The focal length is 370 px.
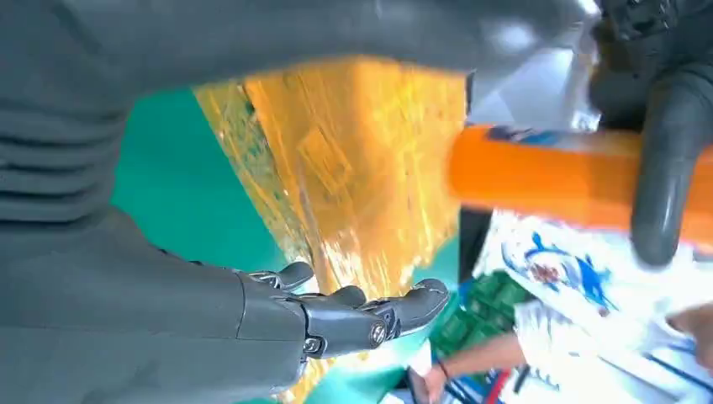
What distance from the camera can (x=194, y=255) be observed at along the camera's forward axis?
0.894ft

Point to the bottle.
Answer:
(538, 172)

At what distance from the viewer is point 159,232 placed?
24.3 centimetres

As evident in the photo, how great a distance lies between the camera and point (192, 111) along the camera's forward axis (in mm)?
226

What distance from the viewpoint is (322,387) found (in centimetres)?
53.9

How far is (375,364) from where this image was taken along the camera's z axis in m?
0.675

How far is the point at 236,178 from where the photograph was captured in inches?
10.82

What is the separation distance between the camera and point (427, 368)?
988mm

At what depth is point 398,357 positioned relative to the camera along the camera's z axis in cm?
76.5
